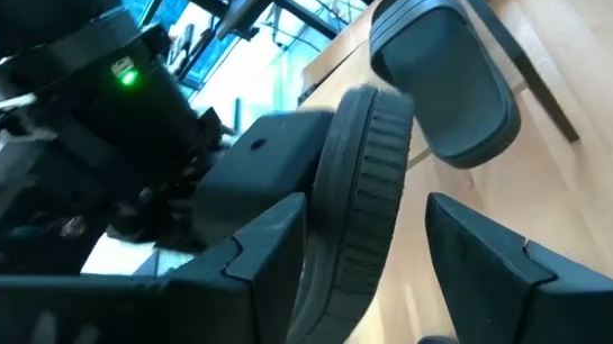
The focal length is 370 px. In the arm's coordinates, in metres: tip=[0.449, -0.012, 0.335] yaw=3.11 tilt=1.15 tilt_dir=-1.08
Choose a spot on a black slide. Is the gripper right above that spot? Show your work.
Black slide: at (359, 209)
Going straight down, the gripper lands at: (368, 208)
Offset right in the image: about -0.001 m
Offset up in the image: about -0.001 m
Image right, in the arm's axes = (cos(yaw), sin(yaw)) = (cos(3.11), sin(3.11)) = (-1.000, 0.032)
Image up, in the arm's axes = (-sin(yaw), cos(yaw)) = (-0.032, -1.000)
Move = offset right * image right + offset up * image up = -0.001 * (-1.000, 0.032) + (-0.001) * (-0.032, -1.000) = (0.001, 0.001) m
New position = tip + move = (0.449, -0.012) + (0.001, 0.001) = (0.450, -0.011) m
Length of the move = sqrt(0.001^2 + 0.001^2) = 0.001 m
Lined up (within 0.02 m)? 0.001 < 0.02, so yes
